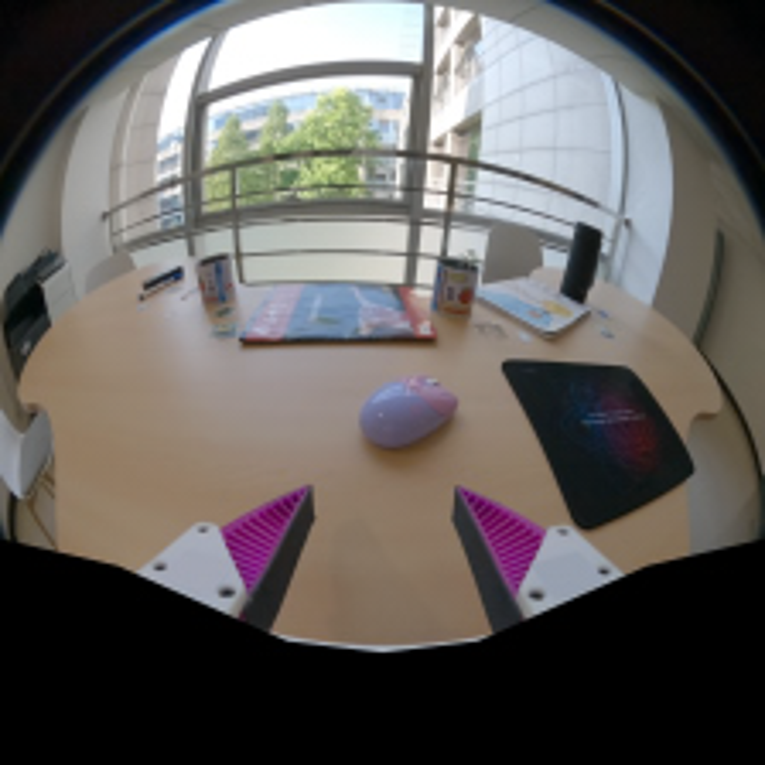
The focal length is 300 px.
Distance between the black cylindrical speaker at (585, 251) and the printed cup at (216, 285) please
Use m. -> 0.825 metres
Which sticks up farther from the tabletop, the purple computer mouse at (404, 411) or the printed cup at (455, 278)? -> the printed cup
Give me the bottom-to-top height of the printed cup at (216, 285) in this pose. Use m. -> 0.082 metres
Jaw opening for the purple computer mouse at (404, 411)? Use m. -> 0.060 metres
